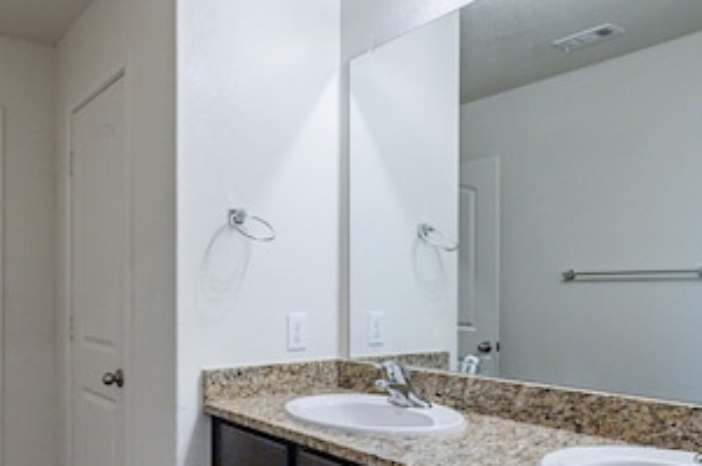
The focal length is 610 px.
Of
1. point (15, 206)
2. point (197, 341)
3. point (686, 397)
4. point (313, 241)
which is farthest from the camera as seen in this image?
point (15, 206)

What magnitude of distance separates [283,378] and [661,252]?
1.07m

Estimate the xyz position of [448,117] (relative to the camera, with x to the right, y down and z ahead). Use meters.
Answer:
(0.27, -0.34, 2.08)

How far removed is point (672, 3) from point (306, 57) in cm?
102

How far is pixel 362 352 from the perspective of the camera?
2133mm

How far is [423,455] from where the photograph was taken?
50.6 inches

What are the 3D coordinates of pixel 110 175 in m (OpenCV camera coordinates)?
(-0.90, -0.21, 2.20)

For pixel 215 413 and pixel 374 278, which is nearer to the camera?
pixel 215 413

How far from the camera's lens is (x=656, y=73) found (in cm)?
166

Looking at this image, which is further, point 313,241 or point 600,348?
point 313,241

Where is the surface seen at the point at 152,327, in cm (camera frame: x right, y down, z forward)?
(-63, 30, 184)

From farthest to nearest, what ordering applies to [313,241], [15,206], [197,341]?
1. [15,206]
2. [313,241]
3. [197,341]

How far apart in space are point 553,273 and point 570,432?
43cm

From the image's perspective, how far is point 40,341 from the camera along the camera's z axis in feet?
8.43

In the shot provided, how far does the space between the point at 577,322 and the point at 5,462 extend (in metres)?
2.32

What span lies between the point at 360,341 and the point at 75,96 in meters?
1.59

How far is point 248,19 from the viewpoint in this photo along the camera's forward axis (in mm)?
2052

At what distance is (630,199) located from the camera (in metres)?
1.68

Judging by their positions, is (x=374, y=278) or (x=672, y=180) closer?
(x=672, y=180)

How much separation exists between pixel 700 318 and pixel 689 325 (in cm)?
3

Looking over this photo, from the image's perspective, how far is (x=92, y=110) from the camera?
240 cm

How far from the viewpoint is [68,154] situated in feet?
8.43

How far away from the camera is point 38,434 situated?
2.51 meters
